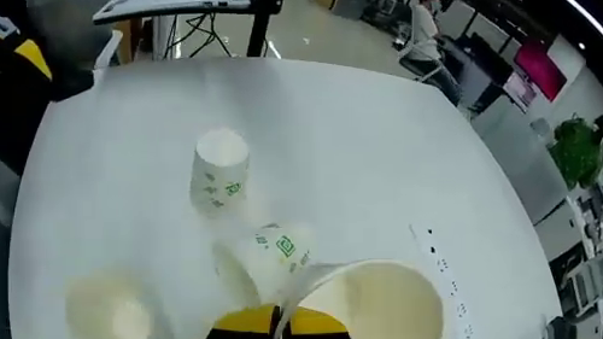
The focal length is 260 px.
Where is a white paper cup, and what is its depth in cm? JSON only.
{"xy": [220, 168], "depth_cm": 23.4}
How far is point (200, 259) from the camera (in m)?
0.254
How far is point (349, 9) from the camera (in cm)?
372.7
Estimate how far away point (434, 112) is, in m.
0.666
